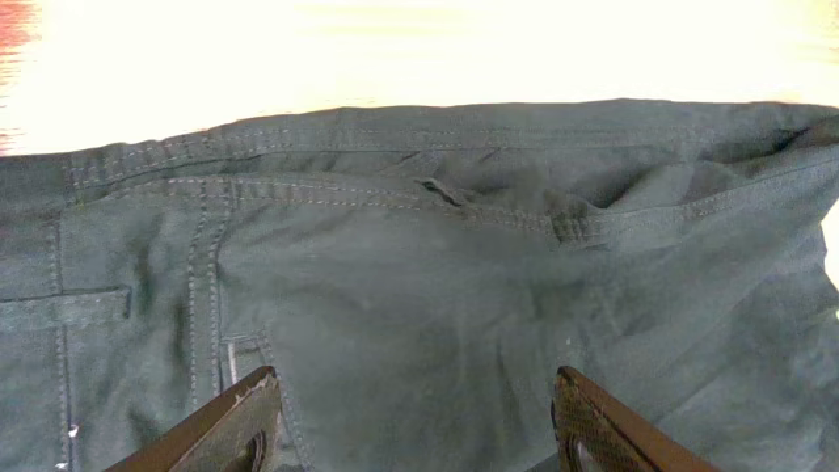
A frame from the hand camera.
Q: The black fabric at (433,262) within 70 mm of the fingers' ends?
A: No.
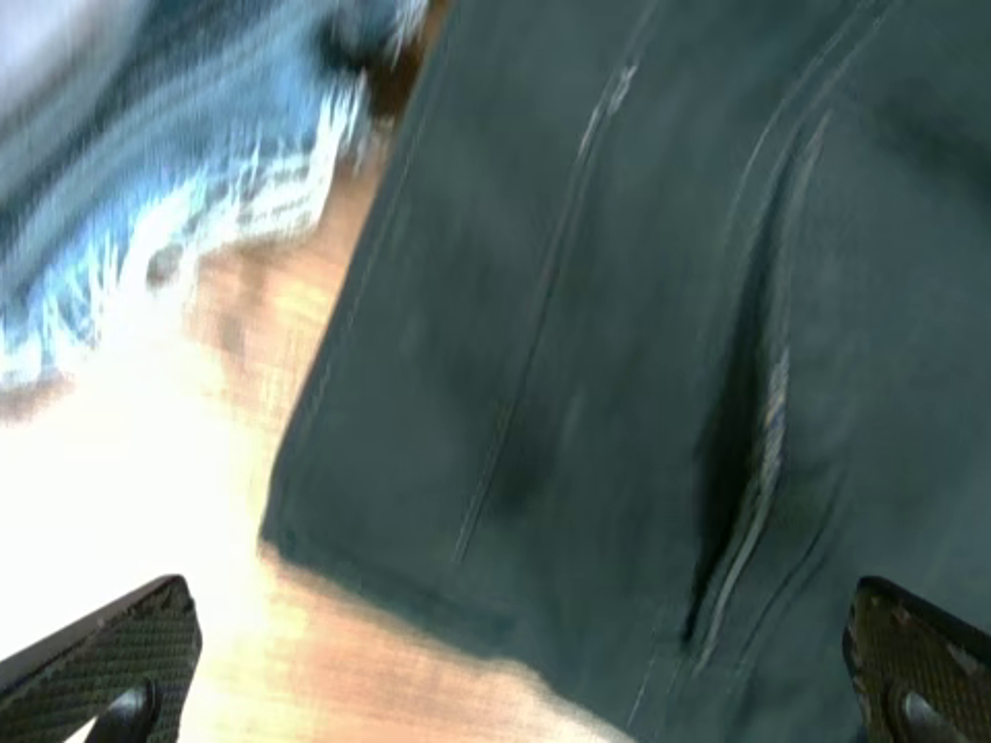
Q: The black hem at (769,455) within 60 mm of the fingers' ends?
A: No.
